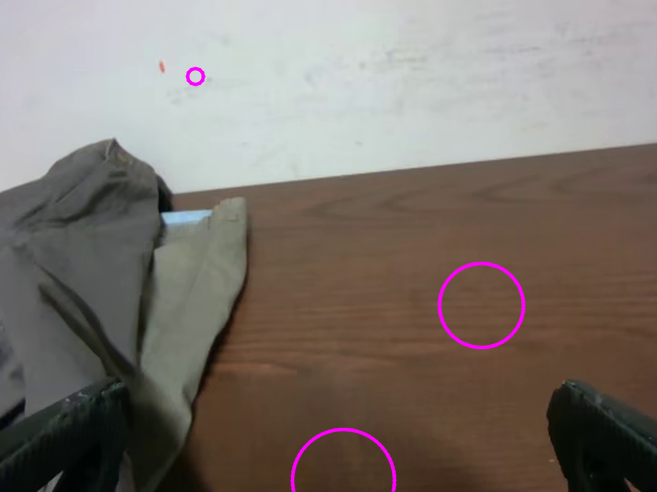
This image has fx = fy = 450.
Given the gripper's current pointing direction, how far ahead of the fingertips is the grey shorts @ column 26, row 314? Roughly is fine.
Roughly 0.12 meters.
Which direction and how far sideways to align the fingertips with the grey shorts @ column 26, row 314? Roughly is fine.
Left by 0.17 meters.
